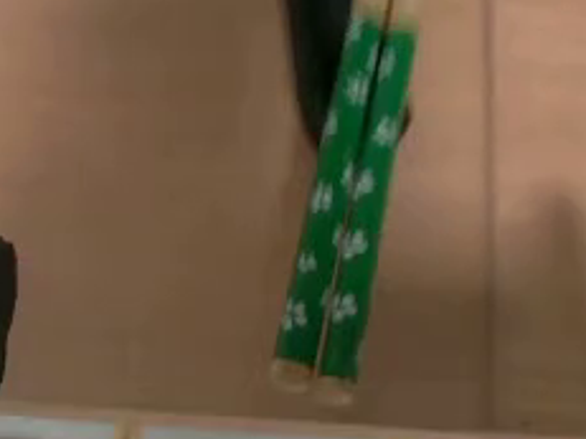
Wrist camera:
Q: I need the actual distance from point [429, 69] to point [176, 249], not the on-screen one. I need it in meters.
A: 0.069 meters
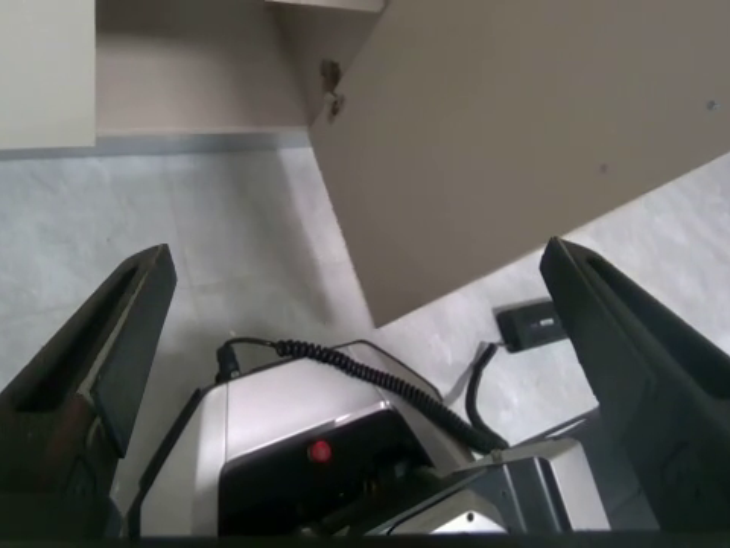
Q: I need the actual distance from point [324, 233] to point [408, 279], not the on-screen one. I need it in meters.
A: 0.261 meters
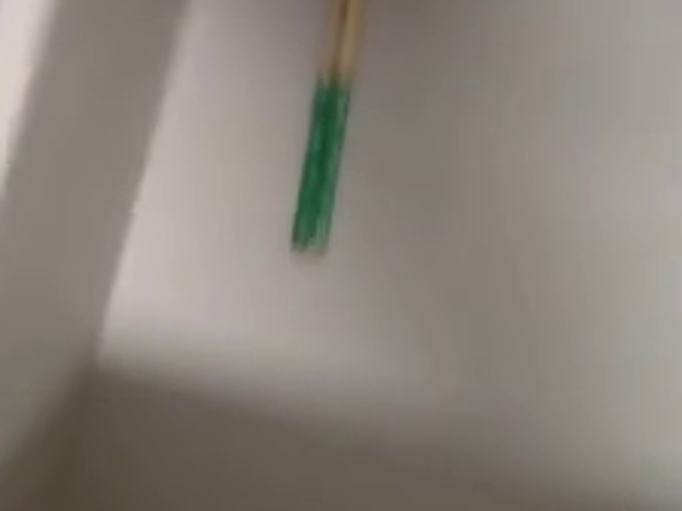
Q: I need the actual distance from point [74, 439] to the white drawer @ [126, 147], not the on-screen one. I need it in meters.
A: 0.125 meters
